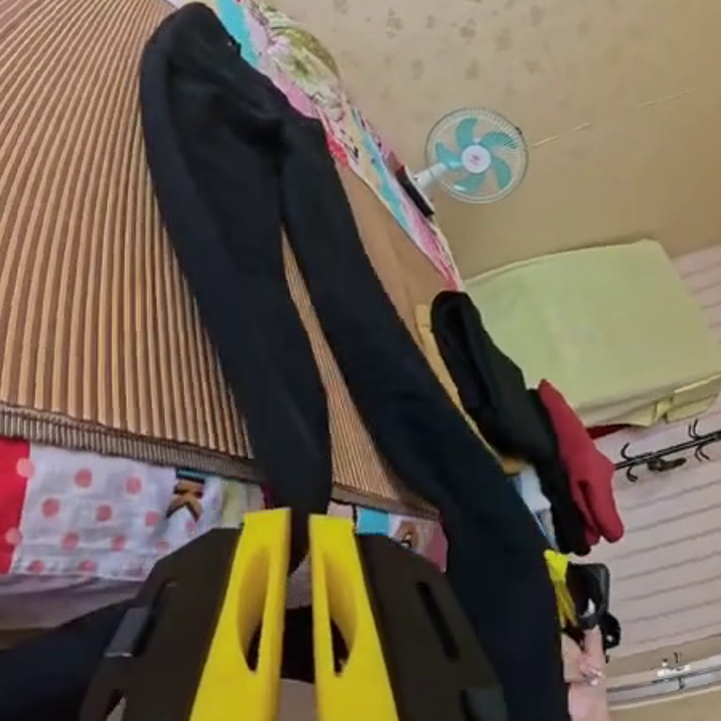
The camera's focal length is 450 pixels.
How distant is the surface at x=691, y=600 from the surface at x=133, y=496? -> I'd say 2.51 m.
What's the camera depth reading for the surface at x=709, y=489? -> Somewhere near 1.85 m.
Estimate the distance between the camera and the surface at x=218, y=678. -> Roughly 0.06 m from the viewpoint.
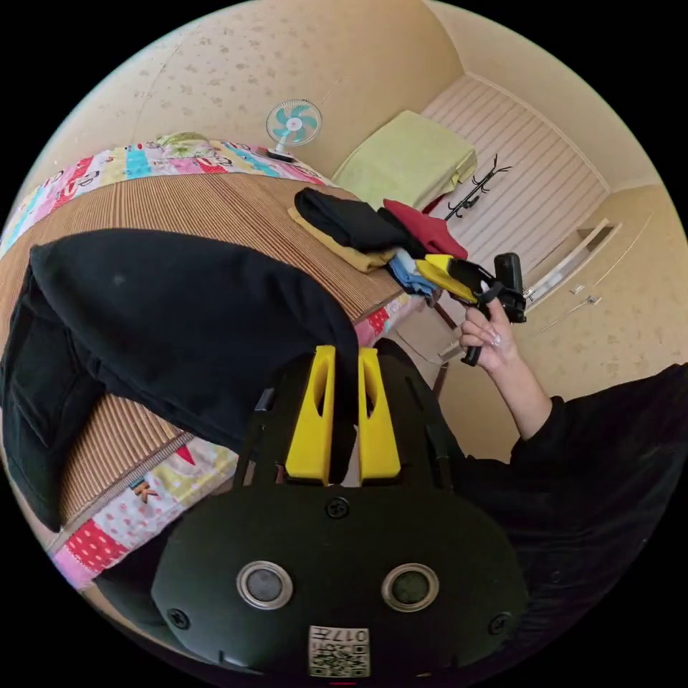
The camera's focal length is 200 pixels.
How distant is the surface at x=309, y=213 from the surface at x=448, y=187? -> I'd say 1.79 m.
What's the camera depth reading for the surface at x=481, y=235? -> Somewhere near 1.54 m.
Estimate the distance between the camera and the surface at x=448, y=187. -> Roughly 1.36 m from the viewpoint.
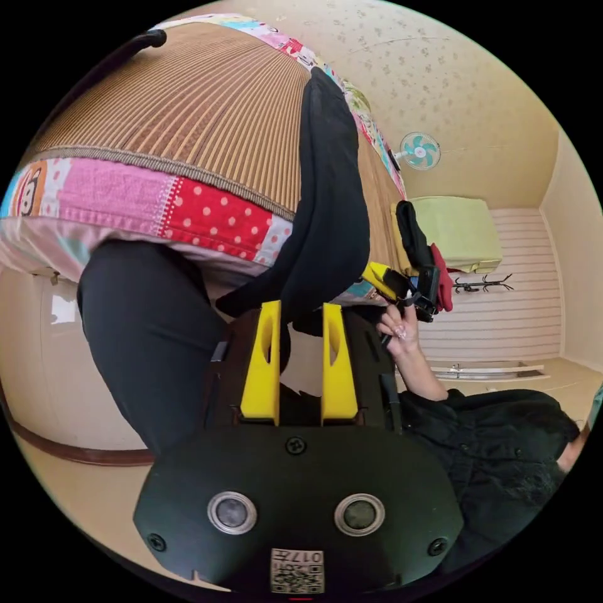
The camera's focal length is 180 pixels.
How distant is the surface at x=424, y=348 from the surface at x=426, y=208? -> I'd say 1.79 m.
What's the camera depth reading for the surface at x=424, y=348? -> Somewhere near 2.06 m.
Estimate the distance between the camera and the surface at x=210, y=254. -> Roughly 0.19 m from the viewpoint.
